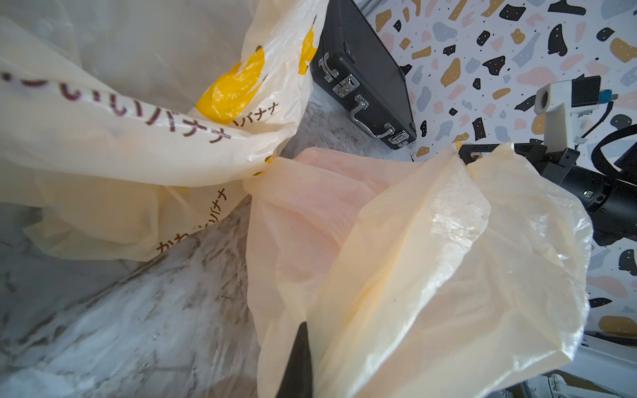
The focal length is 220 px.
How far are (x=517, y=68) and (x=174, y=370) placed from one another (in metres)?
0.81

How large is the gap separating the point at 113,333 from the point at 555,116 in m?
0.47

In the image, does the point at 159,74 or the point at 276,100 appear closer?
the point at 276,100

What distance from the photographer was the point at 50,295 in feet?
0.43

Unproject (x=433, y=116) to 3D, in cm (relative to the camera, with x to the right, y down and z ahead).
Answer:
(35.3, -24.8, 66.3)

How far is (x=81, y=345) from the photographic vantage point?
0.438 ft

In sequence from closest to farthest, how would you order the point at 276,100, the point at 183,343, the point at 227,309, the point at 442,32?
1. the point at 276,100
2. the point at 183,343
3. the point at 227,309
4. the point at 442,32

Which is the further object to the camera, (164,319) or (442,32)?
(442,32)

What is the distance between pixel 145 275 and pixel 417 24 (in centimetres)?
81.2

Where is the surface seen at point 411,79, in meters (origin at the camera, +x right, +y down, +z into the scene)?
(0.292, -0.355, 0.670)

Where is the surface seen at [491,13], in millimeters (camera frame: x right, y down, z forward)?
(424, -431, 534)

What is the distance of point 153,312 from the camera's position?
0.16 meters

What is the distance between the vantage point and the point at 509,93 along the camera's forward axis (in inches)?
21.75

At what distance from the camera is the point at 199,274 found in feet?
0.62

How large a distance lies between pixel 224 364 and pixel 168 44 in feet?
0.92

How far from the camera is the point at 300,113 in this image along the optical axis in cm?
17.6

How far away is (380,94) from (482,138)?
1.261ft

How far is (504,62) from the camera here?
54.4 cm

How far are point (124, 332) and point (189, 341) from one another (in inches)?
1.69

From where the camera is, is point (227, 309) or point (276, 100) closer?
point (276, 100)

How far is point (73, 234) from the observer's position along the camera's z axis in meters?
0.14

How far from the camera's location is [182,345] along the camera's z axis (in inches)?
6.62

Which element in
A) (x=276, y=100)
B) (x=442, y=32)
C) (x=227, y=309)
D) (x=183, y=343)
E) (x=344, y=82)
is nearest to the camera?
(x=276, y=100)
